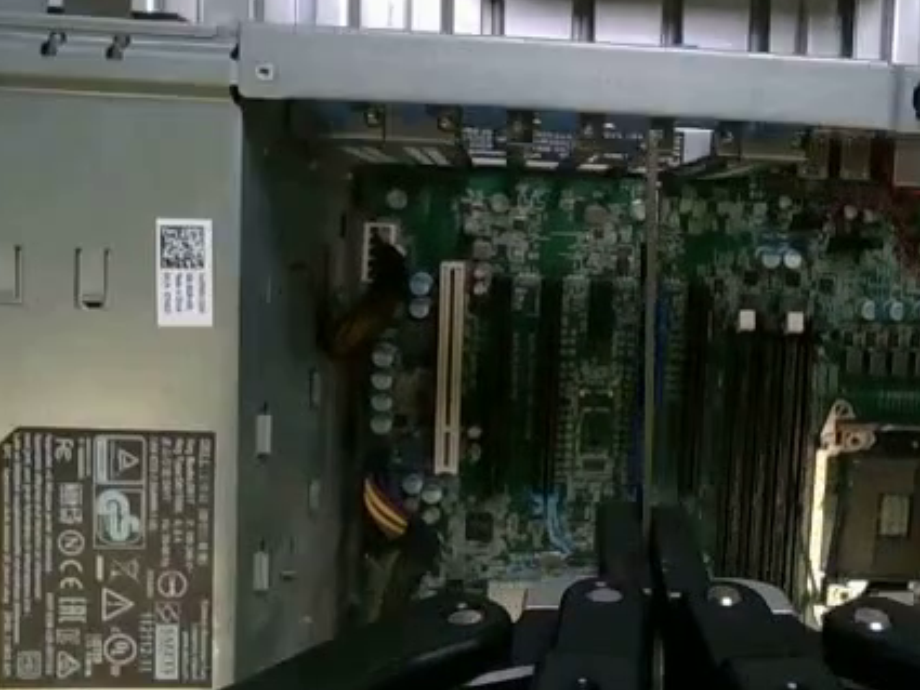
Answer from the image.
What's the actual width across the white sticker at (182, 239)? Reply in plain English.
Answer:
Around 1.3 centimetres across.
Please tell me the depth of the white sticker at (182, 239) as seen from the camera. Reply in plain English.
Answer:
Approximately 20.1 centimetres.
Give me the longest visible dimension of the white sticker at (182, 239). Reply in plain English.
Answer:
Somewhere around 2.5 centimetres.
